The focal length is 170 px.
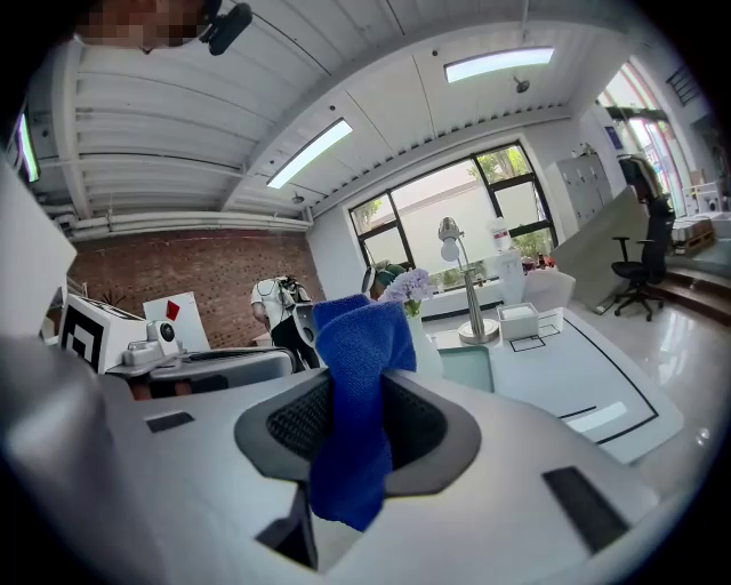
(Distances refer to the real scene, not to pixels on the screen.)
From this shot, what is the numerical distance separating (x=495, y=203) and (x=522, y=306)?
2.865m

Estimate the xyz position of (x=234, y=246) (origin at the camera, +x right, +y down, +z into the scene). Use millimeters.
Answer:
(-2126, -719, 2419)

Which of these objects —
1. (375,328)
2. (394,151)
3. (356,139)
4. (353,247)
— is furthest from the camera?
(353,247)

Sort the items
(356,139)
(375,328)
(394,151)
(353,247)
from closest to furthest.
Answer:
(375,328)
(356,139)
(394,151)
(353,247)

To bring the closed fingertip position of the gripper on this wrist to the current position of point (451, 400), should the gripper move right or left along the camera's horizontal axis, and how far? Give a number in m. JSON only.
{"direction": "right", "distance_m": 0.041}

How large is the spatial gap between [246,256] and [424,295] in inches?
122.71

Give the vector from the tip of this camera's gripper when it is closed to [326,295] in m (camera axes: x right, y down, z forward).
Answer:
(-0.859, 0.076, 3.812)

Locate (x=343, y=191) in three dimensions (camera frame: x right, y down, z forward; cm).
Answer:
(-40.0, -192.9, 310.5)

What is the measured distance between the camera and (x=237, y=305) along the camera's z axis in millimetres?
2279

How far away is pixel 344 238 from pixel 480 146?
2.985 m

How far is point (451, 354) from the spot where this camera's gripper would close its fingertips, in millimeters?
525

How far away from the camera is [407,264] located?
325.3 cm

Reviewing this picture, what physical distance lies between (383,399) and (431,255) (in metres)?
3.227

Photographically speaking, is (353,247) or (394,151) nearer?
(394,151)

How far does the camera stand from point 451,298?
2702 mm

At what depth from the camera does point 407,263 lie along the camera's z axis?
3250mm

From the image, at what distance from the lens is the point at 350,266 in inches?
137.47

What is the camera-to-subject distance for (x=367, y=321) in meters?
0.095

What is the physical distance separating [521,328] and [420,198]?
3.079m

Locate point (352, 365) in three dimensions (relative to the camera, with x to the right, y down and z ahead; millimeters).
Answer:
(-6, 40, 86)

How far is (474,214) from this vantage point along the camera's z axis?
8.201 feet

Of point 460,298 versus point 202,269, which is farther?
point 460,298

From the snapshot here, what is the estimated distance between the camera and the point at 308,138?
167.6 cm

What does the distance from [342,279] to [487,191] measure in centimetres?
320.0

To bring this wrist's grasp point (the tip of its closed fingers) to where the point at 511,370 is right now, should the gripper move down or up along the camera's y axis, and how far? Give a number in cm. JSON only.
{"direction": "down", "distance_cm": 15.2}

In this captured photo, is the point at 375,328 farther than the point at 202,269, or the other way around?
the point at 202,269

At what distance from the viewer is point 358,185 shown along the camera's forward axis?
9.651 feet
